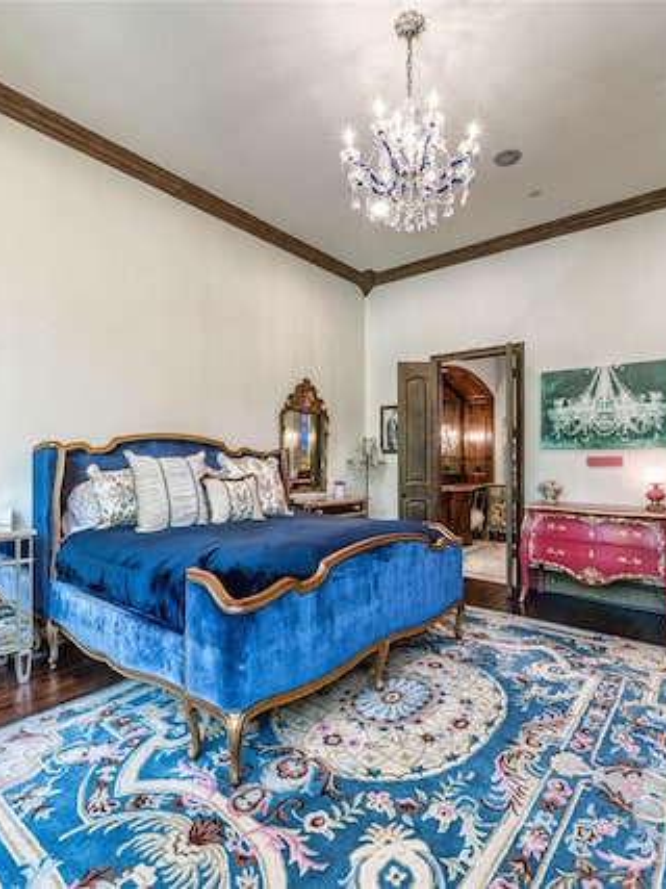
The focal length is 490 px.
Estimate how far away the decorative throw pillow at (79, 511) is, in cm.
314.1
